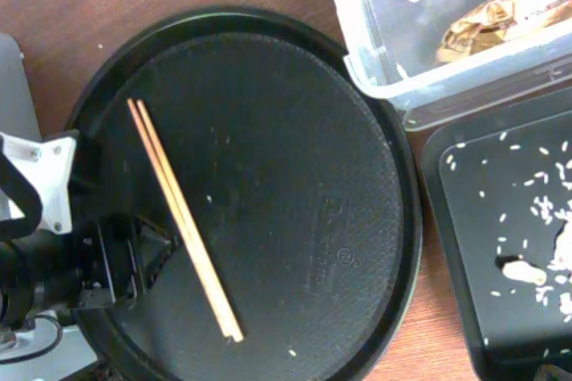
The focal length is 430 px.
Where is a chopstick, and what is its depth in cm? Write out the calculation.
Position in the image: (207, 275)
Edges: (132, 100), (235, 340)
Size in the image = sqrt((235 - 132)^2 + (340 - 100)^2) = 261 px
Real size: about 24.6 cm
Depth = focal length * real size / size in the image = 430 * 24.6 / 261 = 40.5 cm
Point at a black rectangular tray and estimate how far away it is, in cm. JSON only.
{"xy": [514, 328], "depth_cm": 31.7}
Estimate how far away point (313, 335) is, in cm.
36.5
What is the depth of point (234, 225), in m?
0.383
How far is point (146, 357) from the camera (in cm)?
42.3
